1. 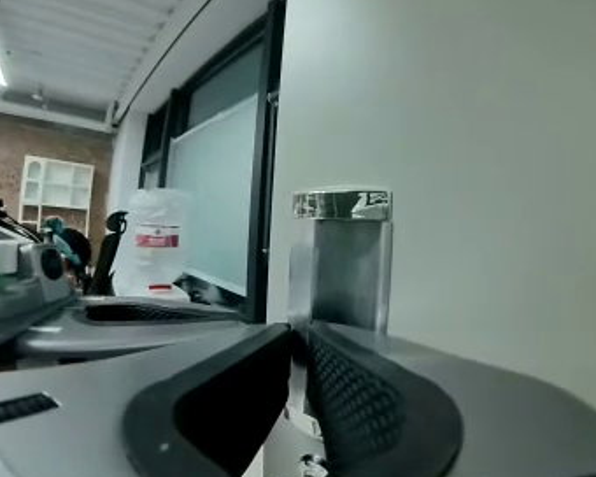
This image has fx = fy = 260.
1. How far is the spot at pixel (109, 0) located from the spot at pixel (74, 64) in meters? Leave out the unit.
1.35
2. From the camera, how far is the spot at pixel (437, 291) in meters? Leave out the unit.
0.10
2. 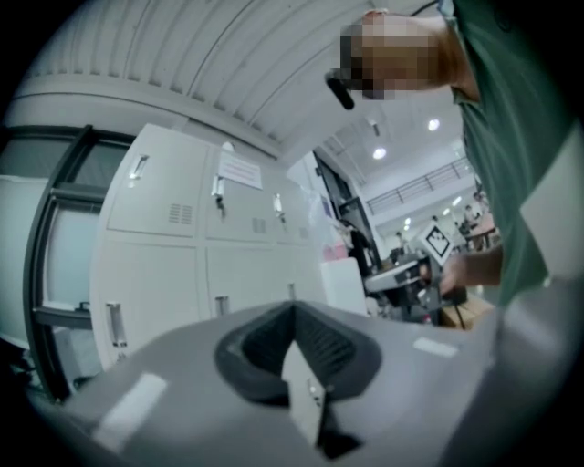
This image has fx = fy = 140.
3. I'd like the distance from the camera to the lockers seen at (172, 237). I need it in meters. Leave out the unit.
0.31
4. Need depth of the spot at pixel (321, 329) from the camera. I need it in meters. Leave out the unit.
0.07
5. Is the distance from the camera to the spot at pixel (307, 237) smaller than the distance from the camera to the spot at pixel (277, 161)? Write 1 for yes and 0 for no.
1
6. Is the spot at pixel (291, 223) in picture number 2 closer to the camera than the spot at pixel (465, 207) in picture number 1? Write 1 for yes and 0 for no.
0
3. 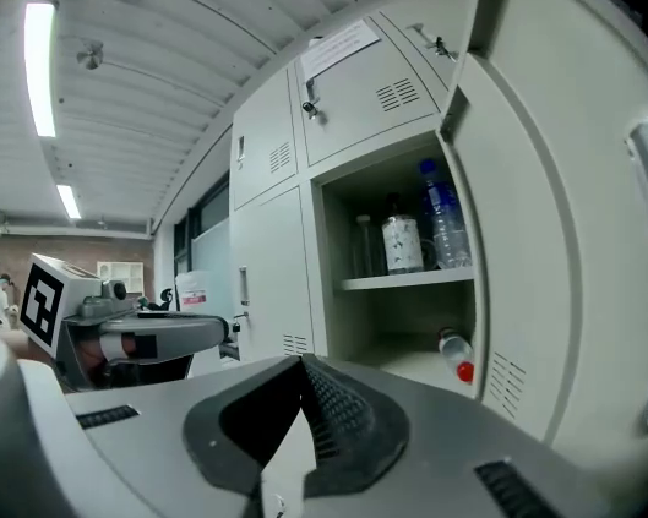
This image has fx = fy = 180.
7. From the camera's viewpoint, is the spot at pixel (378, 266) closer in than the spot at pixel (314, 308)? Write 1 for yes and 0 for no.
0
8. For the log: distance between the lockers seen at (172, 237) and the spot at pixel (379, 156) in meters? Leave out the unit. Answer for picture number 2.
6.66
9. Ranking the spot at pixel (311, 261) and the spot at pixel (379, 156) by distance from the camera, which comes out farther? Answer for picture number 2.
spot at pixel (379, 156)
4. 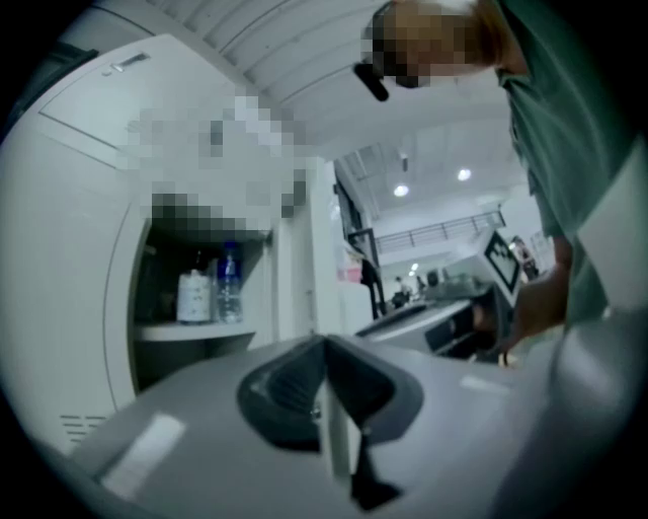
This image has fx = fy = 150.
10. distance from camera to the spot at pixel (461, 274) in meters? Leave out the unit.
0.13
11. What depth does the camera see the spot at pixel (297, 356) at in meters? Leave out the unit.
0.07
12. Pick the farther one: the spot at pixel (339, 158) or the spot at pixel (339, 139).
spot at pixel (339, 158)
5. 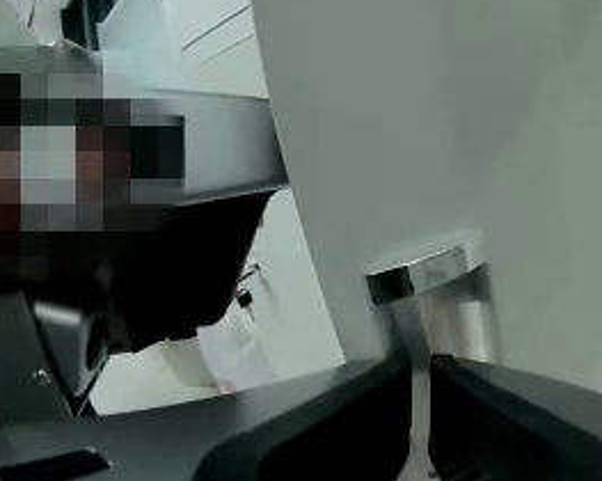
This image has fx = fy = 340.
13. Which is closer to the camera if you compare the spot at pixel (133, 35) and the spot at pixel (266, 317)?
spot at pixel (266, 317)
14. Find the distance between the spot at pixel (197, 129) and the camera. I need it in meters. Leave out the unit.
0.09
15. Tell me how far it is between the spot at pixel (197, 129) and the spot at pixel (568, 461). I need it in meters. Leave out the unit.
0.11
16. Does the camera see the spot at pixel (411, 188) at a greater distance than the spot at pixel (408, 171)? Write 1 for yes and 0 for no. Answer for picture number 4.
1
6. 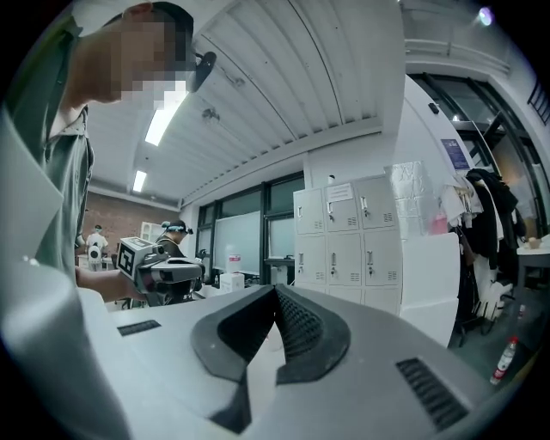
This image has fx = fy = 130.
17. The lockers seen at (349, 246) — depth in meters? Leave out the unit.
0.95
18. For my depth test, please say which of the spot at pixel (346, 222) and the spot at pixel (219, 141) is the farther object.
spot at pixel (219, 141)
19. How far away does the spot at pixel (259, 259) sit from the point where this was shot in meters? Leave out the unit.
2.24
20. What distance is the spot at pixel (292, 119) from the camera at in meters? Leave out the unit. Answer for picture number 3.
0.40
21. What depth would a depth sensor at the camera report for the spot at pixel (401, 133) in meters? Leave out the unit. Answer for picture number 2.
3.57
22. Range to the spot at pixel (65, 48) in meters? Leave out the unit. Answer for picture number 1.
1.81
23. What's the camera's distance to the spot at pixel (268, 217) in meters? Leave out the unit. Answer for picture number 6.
2.39
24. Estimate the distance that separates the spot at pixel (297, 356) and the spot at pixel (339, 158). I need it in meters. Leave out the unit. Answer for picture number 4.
4.50
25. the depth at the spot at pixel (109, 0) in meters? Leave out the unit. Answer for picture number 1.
1.33
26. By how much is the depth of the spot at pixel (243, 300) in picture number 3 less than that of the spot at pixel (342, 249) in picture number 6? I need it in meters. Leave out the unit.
0.51
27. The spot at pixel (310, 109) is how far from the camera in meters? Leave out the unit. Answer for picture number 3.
0.34
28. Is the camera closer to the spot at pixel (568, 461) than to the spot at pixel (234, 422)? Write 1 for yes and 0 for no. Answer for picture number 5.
1
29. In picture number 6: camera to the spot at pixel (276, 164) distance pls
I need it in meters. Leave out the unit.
2.12
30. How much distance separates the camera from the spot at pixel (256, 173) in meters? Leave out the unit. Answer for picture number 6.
2.34
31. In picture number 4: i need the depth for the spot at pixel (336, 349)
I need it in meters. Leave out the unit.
0.10
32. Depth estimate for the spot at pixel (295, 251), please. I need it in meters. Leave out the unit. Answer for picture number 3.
0.38
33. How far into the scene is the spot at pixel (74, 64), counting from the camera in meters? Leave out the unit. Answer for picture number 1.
2.11
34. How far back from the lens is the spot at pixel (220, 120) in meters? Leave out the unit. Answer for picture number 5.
0.10
